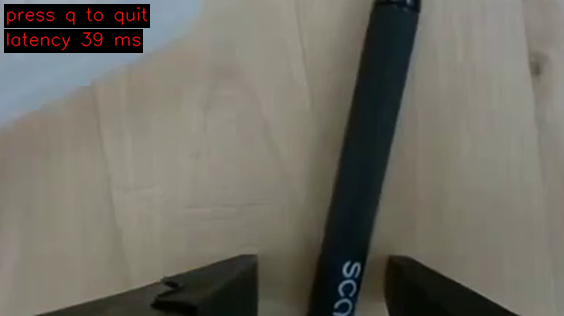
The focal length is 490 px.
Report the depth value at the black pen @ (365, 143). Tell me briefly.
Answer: About 9.5 cm from the camera.
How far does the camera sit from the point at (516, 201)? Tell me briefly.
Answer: 9.9 cm from the camera.
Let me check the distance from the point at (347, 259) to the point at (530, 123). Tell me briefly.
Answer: Straight line: 4.5 cm.
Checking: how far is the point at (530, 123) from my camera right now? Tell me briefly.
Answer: The camera is 9.9 cm from the point at (530, 123).
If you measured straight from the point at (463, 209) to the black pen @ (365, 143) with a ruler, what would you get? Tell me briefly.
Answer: ~2.5 cm
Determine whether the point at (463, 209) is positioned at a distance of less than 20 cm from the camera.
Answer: yep
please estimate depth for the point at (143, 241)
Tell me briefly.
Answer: That's 10.1 cm.
